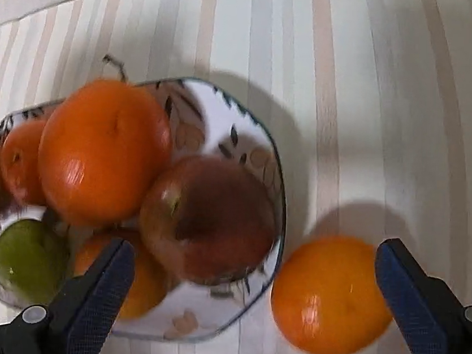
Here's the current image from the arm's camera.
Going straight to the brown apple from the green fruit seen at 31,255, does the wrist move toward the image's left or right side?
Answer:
right
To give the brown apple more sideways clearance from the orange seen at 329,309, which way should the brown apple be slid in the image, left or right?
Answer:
left
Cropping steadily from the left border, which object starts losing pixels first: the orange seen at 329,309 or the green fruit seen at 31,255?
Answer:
the green fruit
